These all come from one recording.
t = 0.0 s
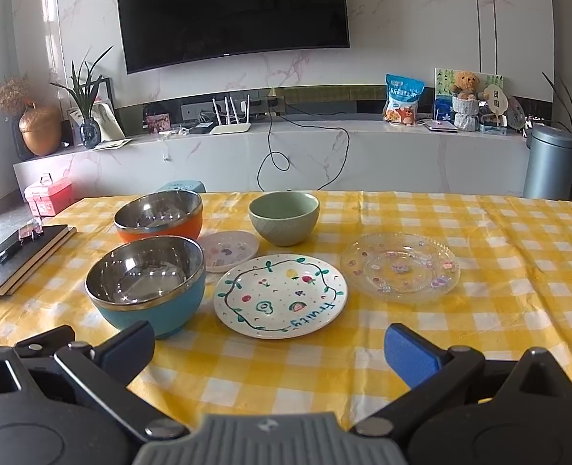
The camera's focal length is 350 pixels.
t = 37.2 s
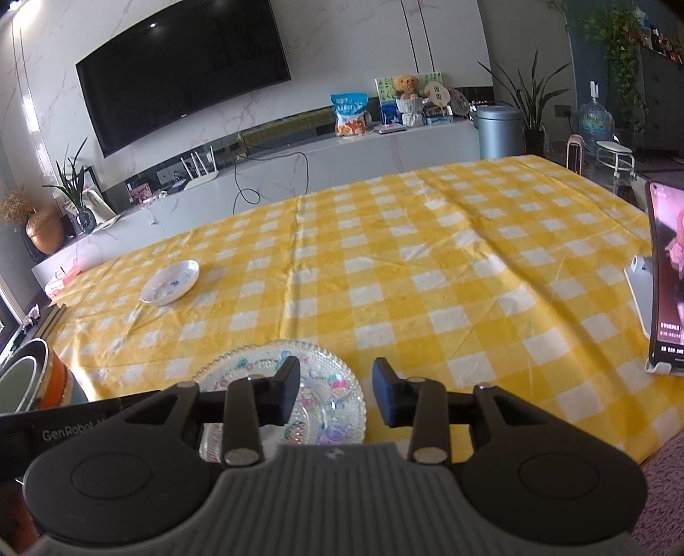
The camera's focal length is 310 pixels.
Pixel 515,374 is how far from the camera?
192 mm
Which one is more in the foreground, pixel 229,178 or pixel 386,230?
Pixel 386,230
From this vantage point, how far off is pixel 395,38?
1319 mm
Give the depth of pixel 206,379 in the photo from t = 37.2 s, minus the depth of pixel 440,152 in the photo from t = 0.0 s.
-1269 mm
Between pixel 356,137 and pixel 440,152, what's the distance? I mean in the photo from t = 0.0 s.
399 mm
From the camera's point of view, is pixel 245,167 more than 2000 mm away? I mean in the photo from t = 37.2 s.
Nope
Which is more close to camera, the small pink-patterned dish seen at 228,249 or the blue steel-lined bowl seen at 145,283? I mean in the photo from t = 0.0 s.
The blue steel-lined bowl
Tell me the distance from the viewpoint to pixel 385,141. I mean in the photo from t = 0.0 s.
1524 mm
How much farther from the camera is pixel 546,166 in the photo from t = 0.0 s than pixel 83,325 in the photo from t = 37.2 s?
852 mm
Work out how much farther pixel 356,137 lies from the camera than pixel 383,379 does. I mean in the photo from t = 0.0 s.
1263 mm
